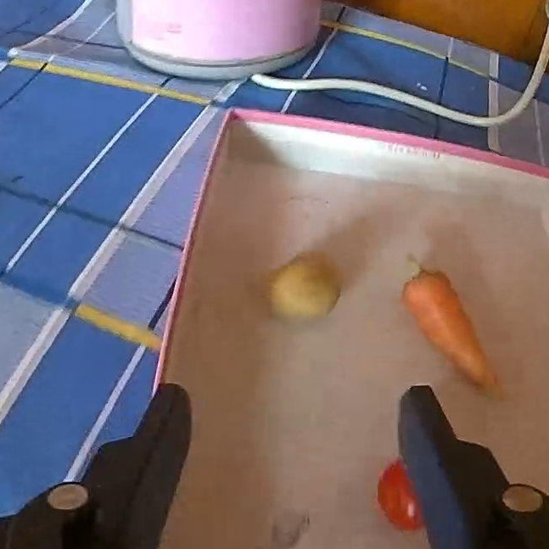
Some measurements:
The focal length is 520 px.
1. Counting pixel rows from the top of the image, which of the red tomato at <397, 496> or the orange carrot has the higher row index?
The red tomato.
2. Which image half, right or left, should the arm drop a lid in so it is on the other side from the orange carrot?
Left.
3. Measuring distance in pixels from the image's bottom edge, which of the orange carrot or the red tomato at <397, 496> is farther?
The orange carrot.
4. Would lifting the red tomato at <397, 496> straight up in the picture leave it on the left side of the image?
No.
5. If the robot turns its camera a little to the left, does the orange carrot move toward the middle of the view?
No.
